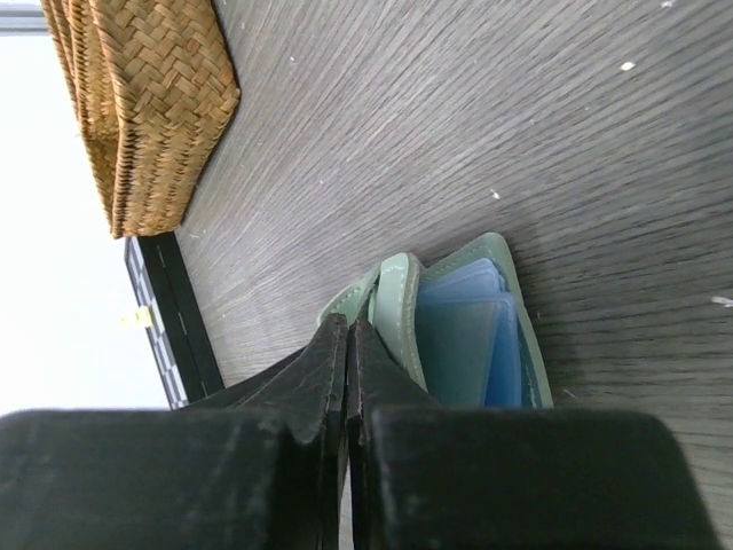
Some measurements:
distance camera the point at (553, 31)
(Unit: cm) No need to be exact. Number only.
11

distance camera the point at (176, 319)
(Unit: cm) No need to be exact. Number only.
48

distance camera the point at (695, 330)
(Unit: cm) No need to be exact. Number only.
10

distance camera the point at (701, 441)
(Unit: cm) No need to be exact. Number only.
11

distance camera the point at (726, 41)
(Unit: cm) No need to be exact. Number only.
8

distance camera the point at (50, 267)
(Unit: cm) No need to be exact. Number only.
64

